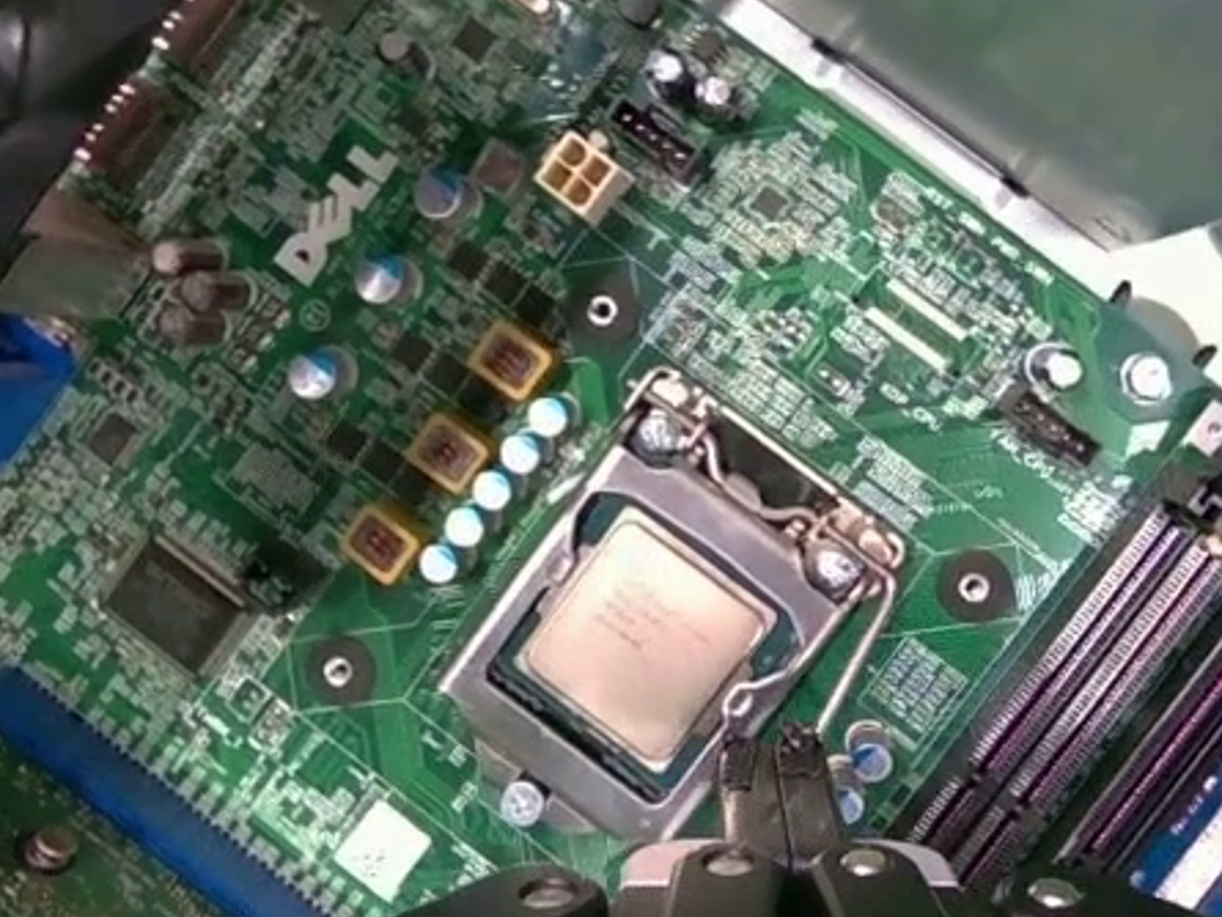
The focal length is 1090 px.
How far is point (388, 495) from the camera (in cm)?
18.1
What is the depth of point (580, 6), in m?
0.180
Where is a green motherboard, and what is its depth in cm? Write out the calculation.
Location: (457, 210)
Edges: (250, 855), (802, 82)
Apparent span = √((802 - 250)² + (855 - 82)²) = 950 px
Real span ≈ 16.0 cm
Distance from the camera = focal length · real span / apparent span = 1090 · 16.0 / 950 = 18.4 cm
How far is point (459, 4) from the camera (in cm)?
18.2
